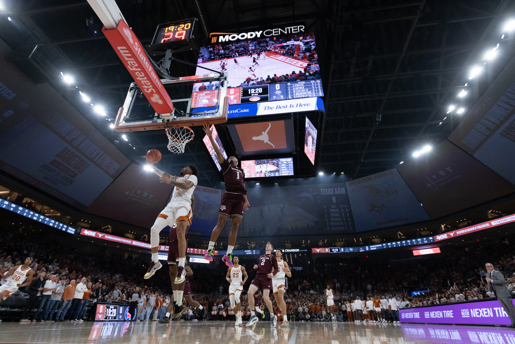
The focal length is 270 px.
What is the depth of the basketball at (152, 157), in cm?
458.2
